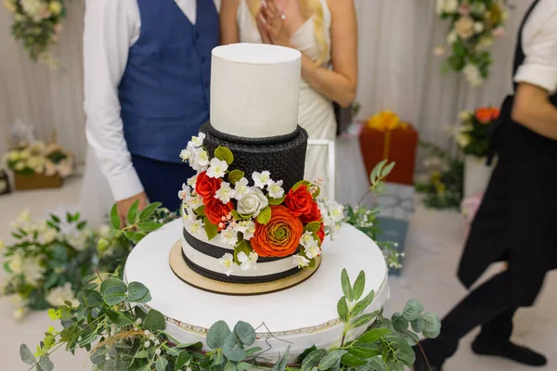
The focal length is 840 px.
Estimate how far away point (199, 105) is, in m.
2.420
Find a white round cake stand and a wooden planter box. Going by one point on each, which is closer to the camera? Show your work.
White round cake stand: at (262, 311), depth ~ 176.2 cm
Wooden planter box: at (36, 182), depth ~ 435.7 cm
Comparison: 176.2 < 435.7
Answer: white round cake stand
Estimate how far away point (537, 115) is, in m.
2.359
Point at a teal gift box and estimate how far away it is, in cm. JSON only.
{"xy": [395, 217], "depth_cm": 352.2}
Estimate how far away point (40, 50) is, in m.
4.157
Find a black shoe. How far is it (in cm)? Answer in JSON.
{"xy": [510, 352], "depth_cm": 290.4}
